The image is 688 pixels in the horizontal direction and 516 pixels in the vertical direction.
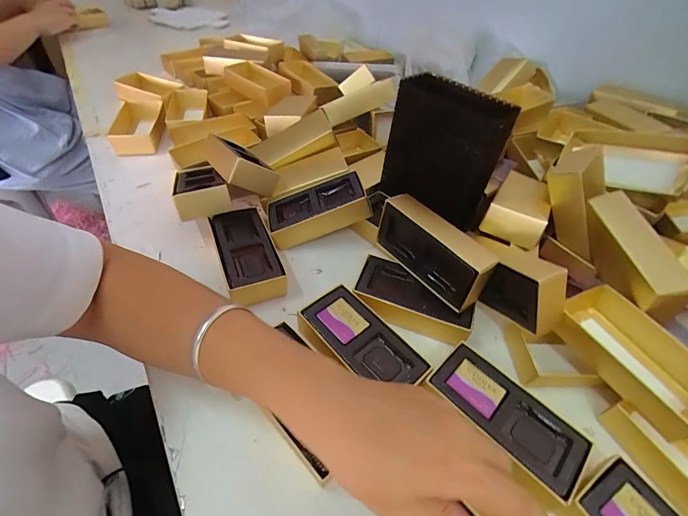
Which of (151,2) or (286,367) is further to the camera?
(151,2)

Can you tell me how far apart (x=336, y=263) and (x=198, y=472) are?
233 millimetres

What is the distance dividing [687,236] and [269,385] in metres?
0.458

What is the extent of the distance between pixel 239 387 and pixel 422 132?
1.016 ft

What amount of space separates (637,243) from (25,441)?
0.513 m

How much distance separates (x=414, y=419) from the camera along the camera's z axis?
0.643ft

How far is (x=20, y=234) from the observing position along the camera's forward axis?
21.0 cm

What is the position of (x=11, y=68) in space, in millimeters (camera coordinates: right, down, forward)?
(-869, -494, 916)

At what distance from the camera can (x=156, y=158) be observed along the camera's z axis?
523mm

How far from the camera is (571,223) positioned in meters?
0.362

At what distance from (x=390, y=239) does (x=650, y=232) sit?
247mm

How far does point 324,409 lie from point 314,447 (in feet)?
0.066

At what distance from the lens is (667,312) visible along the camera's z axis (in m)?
0.291

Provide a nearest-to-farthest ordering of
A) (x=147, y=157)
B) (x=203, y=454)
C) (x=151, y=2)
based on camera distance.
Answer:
(x=203, y=454) < (x=147, y=157) < (x=151, y=2)

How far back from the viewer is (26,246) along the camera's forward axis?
0.678 feet

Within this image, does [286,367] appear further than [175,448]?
No

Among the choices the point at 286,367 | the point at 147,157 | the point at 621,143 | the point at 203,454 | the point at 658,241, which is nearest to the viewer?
the point at 286,367

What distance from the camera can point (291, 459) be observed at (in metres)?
0.260

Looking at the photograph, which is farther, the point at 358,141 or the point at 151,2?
the point at 151,2

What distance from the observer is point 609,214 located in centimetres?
34.5

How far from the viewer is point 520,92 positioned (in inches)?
20.92

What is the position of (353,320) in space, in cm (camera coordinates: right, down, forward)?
(0.9, 5.6, 31.4)

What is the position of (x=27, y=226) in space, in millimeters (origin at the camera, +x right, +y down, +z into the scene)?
(-197, -19, 218)
